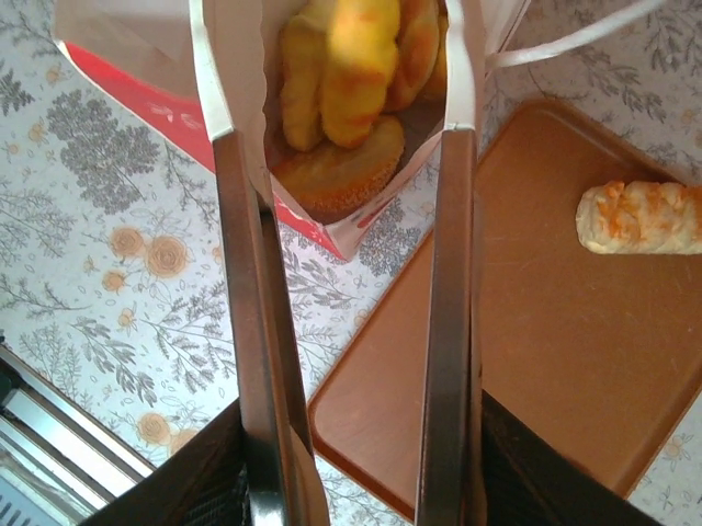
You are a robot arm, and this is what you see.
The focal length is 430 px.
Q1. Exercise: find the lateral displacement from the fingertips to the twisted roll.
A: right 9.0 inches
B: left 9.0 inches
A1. A

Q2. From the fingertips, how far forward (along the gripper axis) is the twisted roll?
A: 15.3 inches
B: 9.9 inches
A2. B

